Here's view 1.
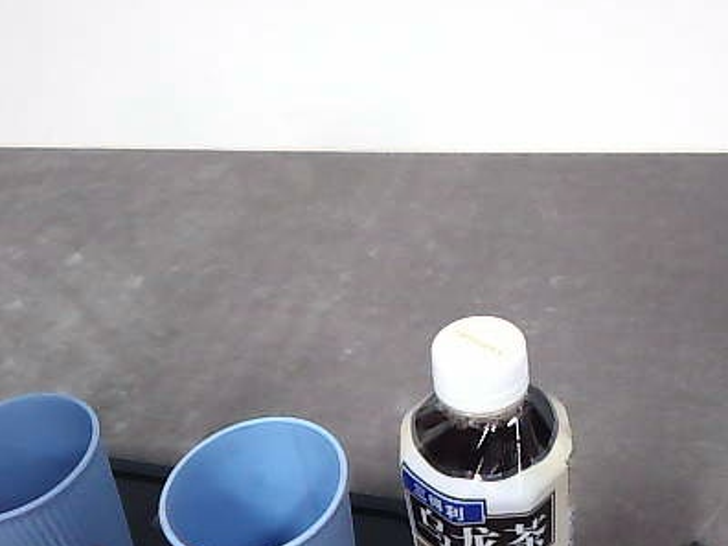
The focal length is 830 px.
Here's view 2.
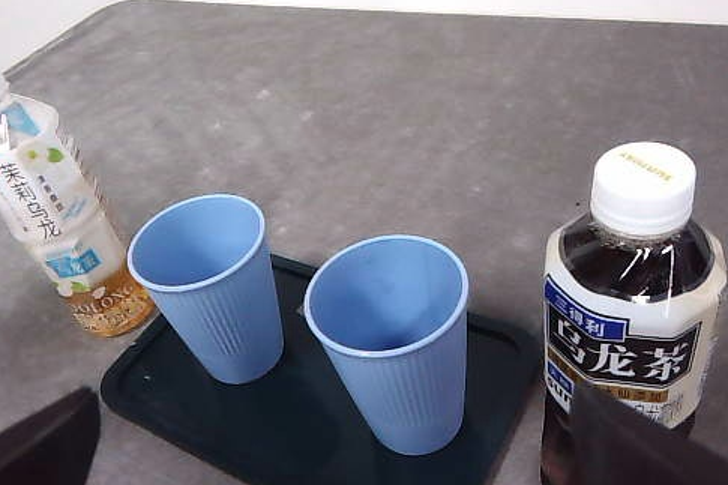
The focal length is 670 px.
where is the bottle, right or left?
left
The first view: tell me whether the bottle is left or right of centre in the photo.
right
